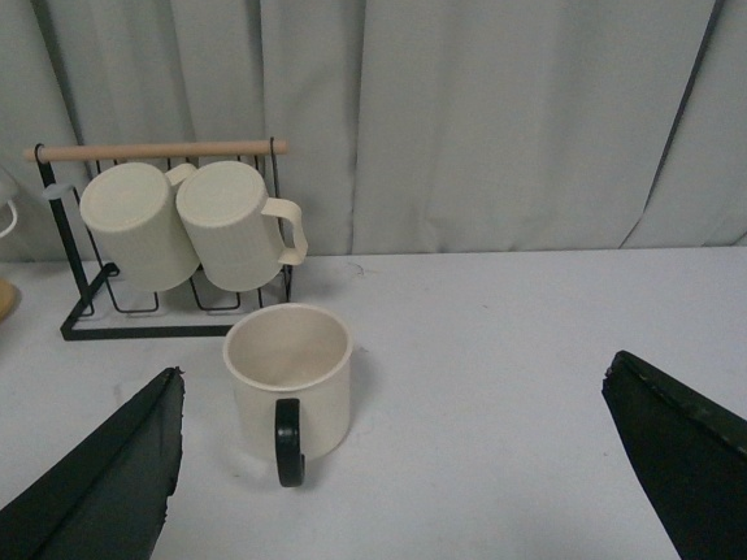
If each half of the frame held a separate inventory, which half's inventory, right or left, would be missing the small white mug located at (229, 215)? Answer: Right
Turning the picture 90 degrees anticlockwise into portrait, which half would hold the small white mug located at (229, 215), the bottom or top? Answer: Bottom
